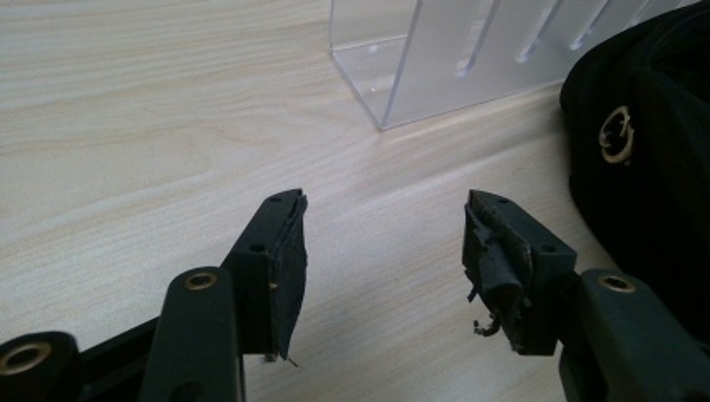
longest dimension the small metal eyelet seen at x=617, y=133
Answer: Around 2.5 cm.
